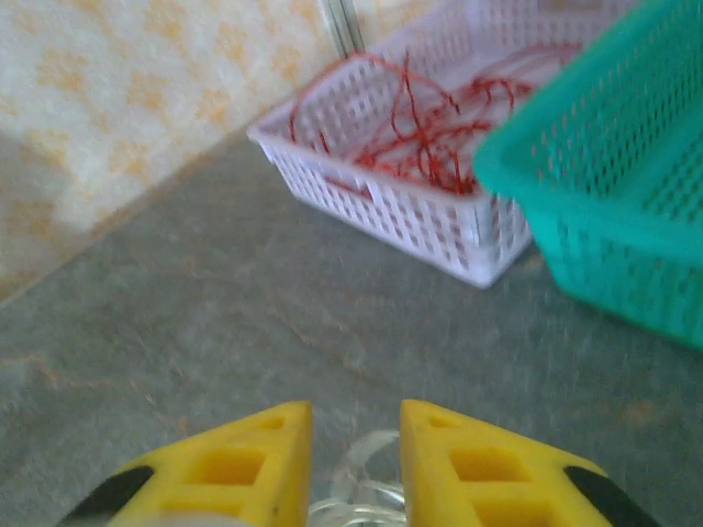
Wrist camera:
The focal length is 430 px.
**What's the sideways correction so the jaws line up with the white basket @ column 472, row 236?
1: left 2.7 inches 2: right 2.7 inches**
2

**Please estimate how far the white basket @ column 472, row 236 lies ahead of the gripper tips along its pointing axis.
1: 1.2 inches 2: 6.4 inches 3: 3.7 inches 4: 2.1 inches**
2

**Sideways adjustment for the teal basket @ column 599, row 158?
1: right 6.2 inches 2: left 6.2 inches**
1

**What advance is still needed to bring the fingertips level with the teal basket @ column 599, row 158?
1: 33.2 inches 2: 16.5 inches 3: 8.2 inches 4: 4.1 inches**
3

